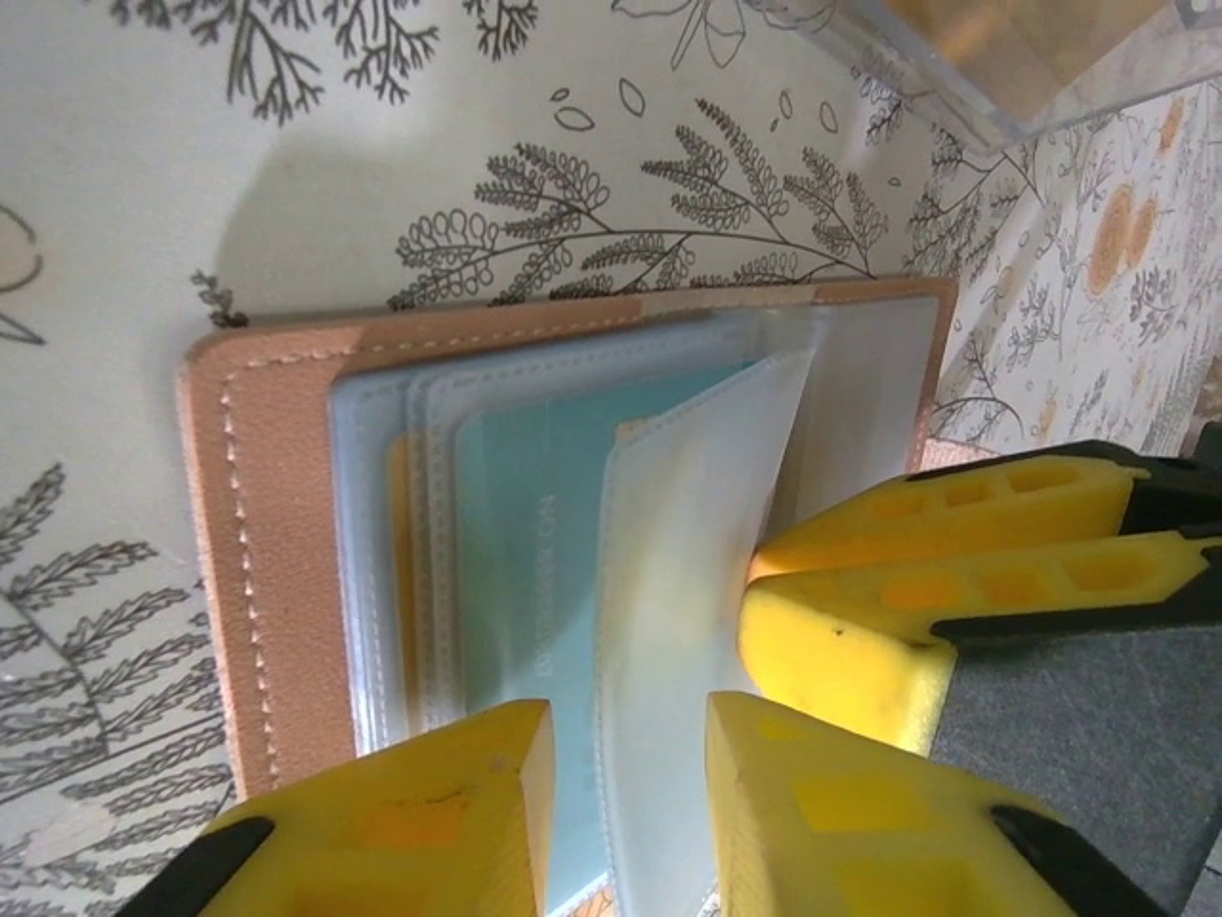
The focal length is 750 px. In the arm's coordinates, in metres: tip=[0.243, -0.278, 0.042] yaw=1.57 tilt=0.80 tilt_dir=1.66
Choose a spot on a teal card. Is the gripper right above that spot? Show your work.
Teal card: at (545, 533)
Spot straight below the gripper: (543, 672)
Offset right in the image ≈ 0.002 m
Offset up in the image ≈ 0.021 m
Image right, in the arm's axes = (cos(yaw), sin(yaw)) = (cos(1.57), sin(1.57)) = (0.001, 1.000)
Image up, in the arm's axes = (-sin(yaw), cos(yaw)) = (-1.000, 0.001)
Move = offset right · image right + offset up · image up = 0.002 · (0.001, 1.000) + 0.021 · (-1.000, 0.001) = (-0.021, 0.002) m
Goal = tip + move = (0.243, -0.278) + (-0.021, 0.002) = (0.222, -0.276) m
Length of the move = √((-0.021)² + 0.002²) = 0.021 m
Lined up (within 0.02 m)? 0.021 ≥ 0.02, so no
